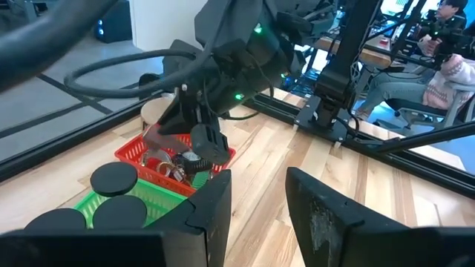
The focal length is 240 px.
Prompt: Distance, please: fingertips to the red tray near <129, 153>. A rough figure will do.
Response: Something like 32 cm.

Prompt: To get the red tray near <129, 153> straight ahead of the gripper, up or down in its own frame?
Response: It's down in the gripper's frame.

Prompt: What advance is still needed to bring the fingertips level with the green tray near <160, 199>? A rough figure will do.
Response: Something like 17 cm.

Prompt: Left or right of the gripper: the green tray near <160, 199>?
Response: Should be left.

